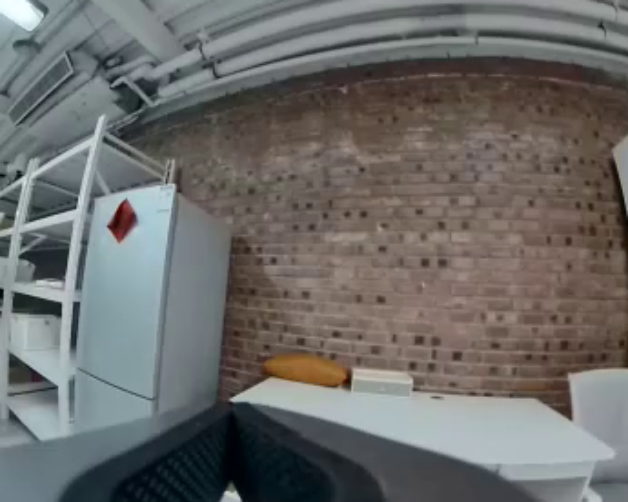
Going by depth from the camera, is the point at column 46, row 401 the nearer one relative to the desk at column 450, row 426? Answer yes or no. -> No.
